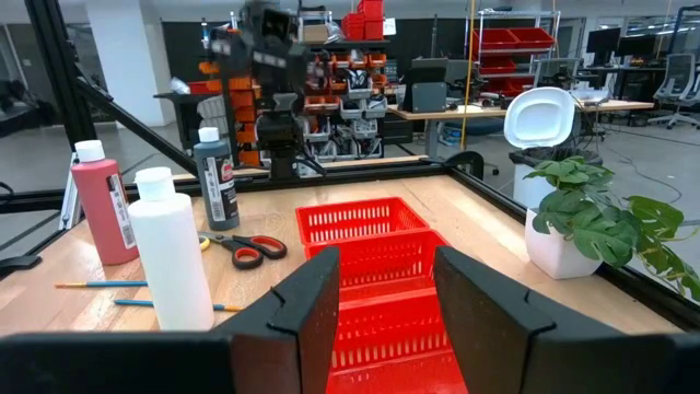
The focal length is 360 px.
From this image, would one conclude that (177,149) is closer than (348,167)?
Yes

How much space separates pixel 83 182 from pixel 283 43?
1.121 feet

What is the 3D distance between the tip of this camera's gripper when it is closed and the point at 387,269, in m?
0.32

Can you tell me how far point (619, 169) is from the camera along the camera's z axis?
10.887ft

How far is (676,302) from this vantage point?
33.3cm

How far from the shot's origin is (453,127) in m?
3.22

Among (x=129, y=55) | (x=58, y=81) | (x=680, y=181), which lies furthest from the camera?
(x=129, y=55)

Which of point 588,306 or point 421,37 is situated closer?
point 588,306

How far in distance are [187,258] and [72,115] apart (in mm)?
505

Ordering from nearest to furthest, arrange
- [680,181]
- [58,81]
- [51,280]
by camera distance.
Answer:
[51,280] → [58,81] → [680,181]

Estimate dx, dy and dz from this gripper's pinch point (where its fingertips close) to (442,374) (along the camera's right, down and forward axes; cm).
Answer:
(6.4, 12.6, 17.9)

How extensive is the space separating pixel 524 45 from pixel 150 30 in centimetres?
409.3

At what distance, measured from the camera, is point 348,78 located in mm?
2142

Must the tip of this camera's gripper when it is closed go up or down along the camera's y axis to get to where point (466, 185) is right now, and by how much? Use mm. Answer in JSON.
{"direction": "up", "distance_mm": 46}

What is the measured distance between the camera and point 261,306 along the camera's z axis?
2.62 inches

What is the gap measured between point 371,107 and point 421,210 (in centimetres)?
170.3

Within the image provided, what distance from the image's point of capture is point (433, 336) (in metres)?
0.31

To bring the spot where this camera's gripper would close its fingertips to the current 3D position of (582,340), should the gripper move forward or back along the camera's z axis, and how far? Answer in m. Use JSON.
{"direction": "back", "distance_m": 0.061}

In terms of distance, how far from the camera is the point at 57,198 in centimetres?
68.2

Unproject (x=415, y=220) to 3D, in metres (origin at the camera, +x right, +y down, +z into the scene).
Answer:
(0.080, 0.027, 0.450)

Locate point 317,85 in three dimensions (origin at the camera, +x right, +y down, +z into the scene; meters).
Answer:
(-0.057, -0.188, 0.585)

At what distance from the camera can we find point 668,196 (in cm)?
268.6

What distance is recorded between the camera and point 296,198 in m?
0.69

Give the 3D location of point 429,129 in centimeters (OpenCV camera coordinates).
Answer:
(56.3, -50.6, 257.8)

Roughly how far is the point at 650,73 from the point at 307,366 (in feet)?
20.80

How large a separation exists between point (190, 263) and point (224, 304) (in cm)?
8.9

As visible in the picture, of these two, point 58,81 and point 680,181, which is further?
point 680,181
